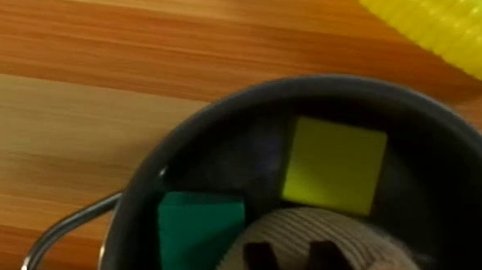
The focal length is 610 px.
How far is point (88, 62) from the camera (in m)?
0.245
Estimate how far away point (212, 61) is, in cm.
24.2
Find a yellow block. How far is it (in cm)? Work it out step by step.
Location: (336, 151)
Edges: (289, 157), (379, 175)
Size in pixels = √((379 - 289)² + (175 - 157)²) = 92 px
True size ≈ 2.9 cm
Distance from the camera = focal length · true size / size in pixels = 610 · 2.9 / 92 = 19.2 cm
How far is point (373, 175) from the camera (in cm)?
19.4
